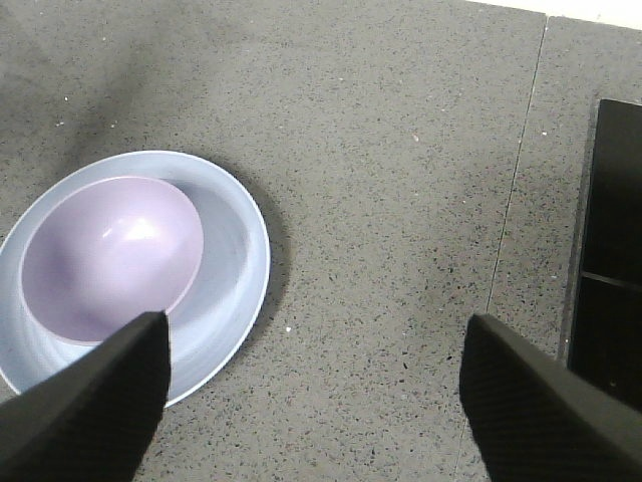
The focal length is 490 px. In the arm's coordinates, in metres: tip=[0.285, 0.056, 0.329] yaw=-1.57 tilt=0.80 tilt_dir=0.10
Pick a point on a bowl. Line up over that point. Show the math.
Bowl: at (114, 253)
Spot straight below the gripper: (348, 418)
Gap right in the image ≈ -0.195 m
Gap up in the image ≈ 0.129 m
Image right, in the arm's axes = (cos(yaw), sin(yaw)) = (cos(-1.57), sin(-1.57)) = (0.001, -1.000)
Image up, in the arm's axes = (-sin(yaw), cos(yaw)) = (1.000, 0.001)
Move = gap right × image right + gap up × image up = -0.195 × (0.001, -1.000) + 0.129 × (1.000, 0.001) = (0.129, 0.195) m
Target = tip + move = (0.285, 0.056) + (0.129, 0.195) = (0.414, 0.251) m
Length of the move = √(0.129² + 0.195²) = 0.234 m
Lined up before moving (within 0.02 m)? 0.234 ≥ 0.02, so no
